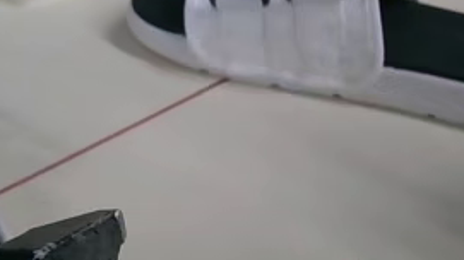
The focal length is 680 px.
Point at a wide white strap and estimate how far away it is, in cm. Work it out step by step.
Position in the image: (274, 17)
Edges: (187, 32), (378, 14)
Size in the image = √((378 - 187)² + (32 - 14)²) = 192 px
True size ≈ 10.1 cm
Distance = focal length × true size / size in the image = 680 × 10.1 / 192 = 35.8 cm
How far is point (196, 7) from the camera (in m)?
0.348
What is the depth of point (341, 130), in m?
0.331
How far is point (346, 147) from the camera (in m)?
0.320
